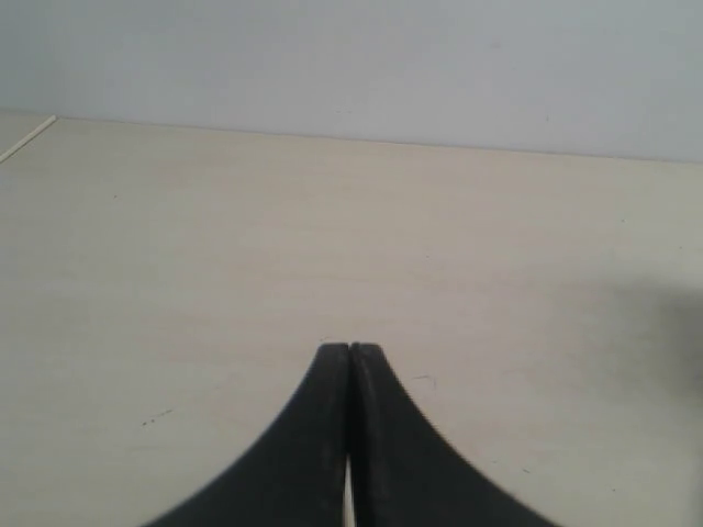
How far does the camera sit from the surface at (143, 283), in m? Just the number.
0.417

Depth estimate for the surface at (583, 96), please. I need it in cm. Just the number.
61.5

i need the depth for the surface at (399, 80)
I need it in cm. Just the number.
61.1

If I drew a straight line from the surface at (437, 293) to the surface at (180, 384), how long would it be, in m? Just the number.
0.202

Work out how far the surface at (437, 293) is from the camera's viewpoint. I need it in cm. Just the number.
42.8

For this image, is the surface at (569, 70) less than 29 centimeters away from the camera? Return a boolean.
false

